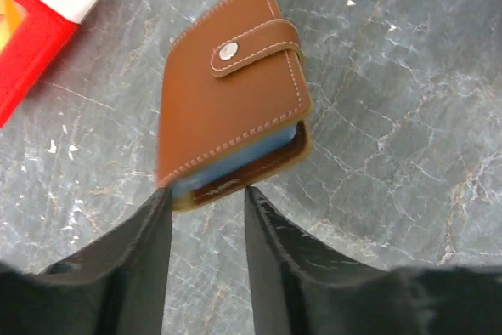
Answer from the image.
(1) how far till the fingertips are even with the brown card holder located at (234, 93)
Solution: about 3.4 cm
(2) Please say if the brown card holder is on the left or right of the tool.
Solution: right
